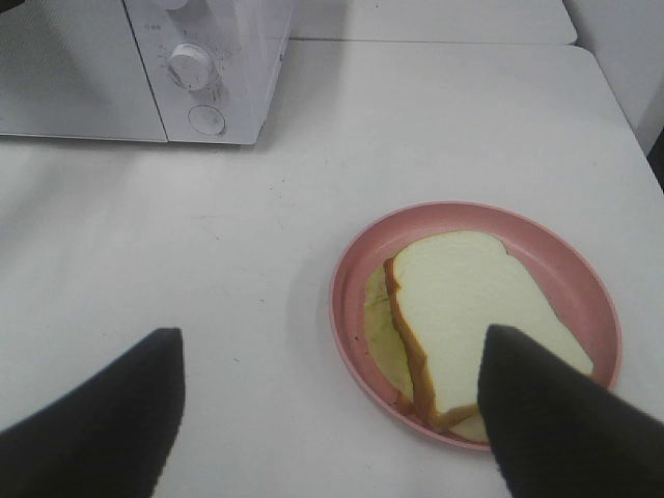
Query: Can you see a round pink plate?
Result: Yes
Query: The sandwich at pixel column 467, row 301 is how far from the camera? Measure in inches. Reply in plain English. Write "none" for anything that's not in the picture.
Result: 14.1 in.
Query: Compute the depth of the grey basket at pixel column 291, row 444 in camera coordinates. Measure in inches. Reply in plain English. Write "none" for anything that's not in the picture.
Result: none
